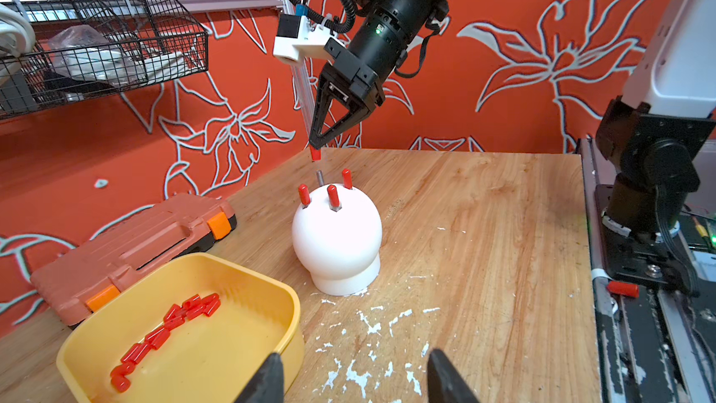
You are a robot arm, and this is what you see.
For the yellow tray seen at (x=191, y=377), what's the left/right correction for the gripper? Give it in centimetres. left by 17.3 cm
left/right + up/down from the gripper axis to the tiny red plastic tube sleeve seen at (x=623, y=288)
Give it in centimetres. right by 28.5 cm, down by 11.9 cm
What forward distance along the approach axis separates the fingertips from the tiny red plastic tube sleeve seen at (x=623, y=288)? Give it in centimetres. 16.3 cm
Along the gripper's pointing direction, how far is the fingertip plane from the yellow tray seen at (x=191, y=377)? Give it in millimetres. 130 mm
